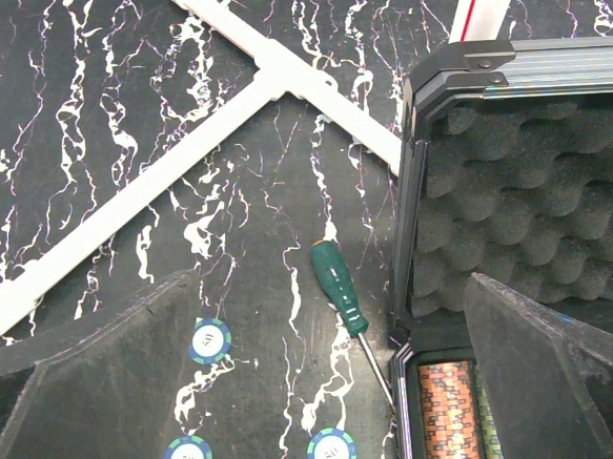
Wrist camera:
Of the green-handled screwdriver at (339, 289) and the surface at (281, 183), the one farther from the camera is the surface at (281, 183).
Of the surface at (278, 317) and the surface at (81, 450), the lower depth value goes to the surface at (81, 450).
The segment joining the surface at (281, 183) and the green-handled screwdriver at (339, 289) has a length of 12.7 centimetres.
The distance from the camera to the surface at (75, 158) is 48.3 centimetres.
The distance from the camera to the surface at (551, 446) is 8.7 centimetres.
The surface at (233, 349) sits 40.2 centimetres from the camera.
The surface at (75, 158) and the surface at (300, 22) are 28.8 centimetres apart.
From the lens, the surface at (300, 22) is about 52.5 centimetres away.
